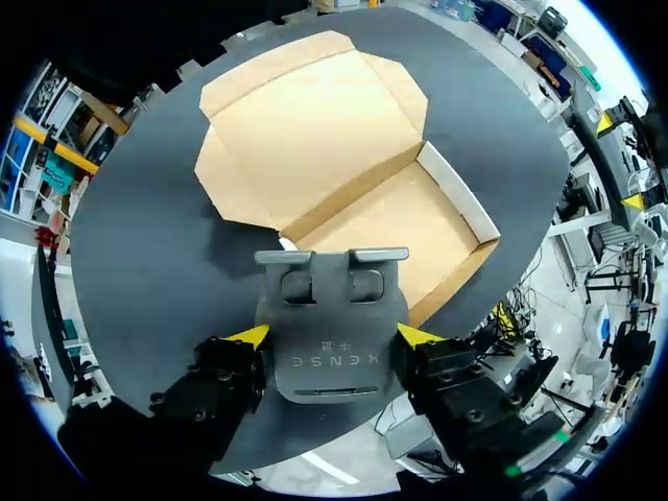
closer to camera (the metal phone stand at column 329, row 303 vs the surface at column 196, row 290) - The metal phone stand at column 329, row 303
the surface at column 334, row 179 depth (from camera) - 20.1 centimetres
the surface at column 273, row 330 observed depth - 8.9 centimetres
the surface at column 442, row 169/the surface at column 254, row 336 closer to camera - The surface at column 254, row 336
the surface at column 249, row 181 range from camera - 18.3 centimetres
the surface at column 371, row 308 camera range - 9.0 centimetres
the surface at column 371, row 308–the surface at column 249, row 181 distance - 15.6 centimetres
